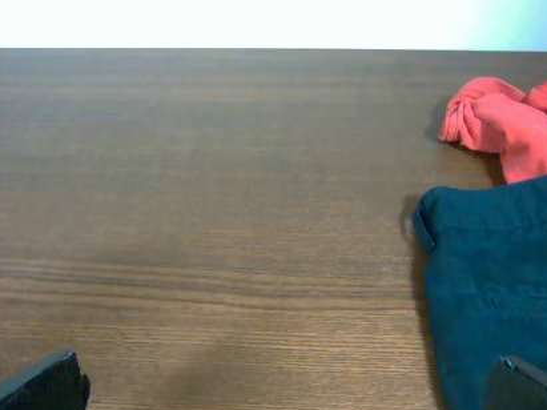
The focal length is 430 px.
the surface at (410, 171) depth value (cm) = 38.0
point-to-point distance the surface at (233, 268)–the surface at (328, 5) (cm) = 40.1
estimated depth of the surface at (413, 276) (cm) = 29.2
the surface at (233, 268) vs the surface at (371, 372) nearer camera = surface at (371, 372)
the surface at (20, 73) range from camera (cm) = 54.3
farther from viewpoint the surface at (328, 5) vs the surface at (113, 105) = surface at (328, 5)
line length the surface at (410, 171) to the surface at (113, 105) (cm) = 32.2
